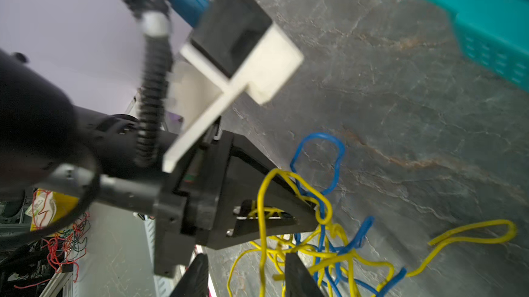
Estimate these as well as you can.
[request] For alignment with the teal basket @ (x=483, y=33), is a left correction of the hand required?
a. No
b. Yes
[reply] a.
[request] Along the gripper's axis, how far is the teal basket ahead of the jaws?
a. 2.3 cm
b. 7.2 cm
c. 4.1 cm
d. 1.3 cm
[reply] c.
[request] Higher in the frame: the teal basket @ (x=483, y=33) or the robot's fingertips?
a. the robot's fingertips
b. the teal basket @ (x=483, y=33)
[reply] b.
